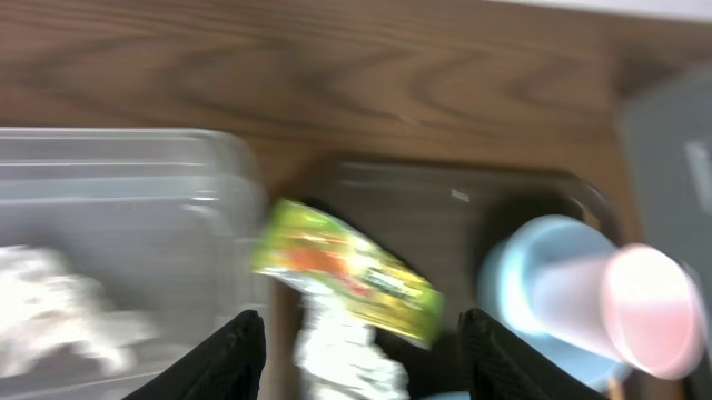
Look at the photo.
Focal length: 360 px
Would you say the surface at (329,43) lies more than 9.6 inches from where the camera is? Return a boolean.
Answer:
true
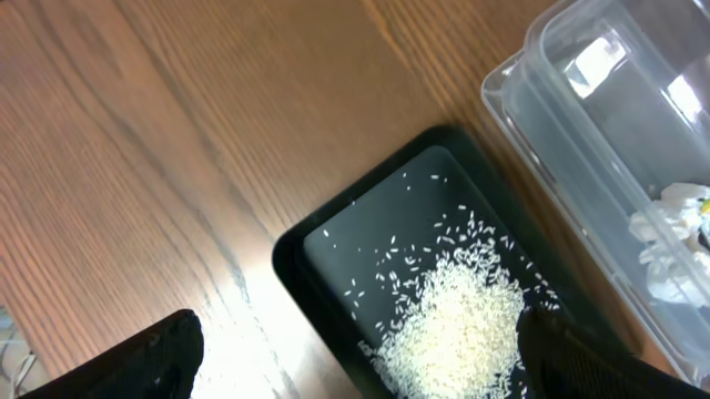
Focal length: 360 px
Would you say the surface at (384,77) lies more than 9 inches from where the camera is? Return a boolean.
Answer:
true
